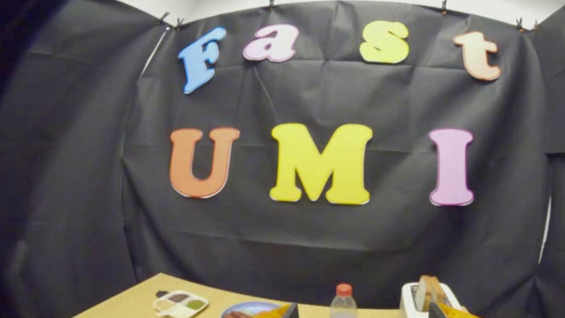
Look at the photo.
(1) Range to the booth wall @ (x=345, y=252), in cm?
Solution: 81.1 centimeters.
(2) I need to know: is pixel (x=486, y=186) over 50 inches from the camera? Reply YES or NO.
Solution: NO.
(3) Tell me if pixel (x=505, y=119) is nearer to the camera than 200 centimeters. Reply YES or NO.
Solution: YES.
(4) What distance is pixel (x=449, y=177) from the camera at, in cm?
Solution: 75.2 centimeters.
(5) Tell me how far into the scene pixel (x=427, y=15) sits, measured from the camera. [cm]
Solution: 87.5 centimeters.
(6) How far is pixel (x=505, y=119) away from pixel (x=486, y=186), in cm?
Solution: 32.5 centimeters.
